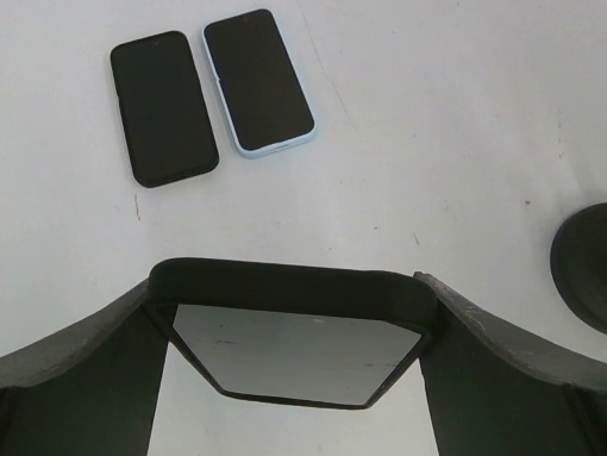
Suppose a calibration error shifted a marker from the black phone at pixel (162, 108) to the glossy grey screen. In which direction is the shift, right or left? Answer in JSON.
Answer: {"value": "right"}
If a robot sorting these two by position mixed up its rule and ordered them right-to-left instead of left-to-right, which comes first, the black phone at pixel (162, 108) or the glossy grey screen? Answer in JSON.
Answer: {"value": "the glossy grey screen"}
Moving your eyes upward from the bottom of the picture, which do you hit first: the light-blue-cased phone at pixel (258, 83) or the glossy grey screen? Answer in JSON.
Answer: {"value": "the glossy grey screen"}
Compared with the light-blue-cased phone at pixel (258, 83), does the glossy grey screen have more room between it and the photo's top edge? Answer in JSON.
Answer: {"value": "yes"}
